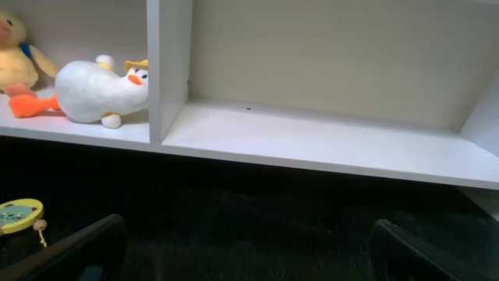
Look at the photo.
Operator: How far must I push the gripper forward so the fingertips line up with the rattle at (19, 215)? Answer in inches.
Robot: 5.2 inches
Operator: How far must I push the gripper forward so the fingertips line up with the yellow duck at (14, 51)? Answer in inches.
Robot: 11.7 inches
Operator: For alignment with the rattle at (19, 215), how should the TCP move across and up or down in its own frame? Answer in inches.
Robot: 10.1 inches to the left / 5.1 inches down
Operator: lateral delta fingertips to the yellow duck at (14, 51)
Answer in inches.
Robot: 13.2 inches to the left
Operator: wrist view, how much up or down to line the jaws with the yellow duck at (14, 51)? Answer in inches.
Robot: 0.7 inches up
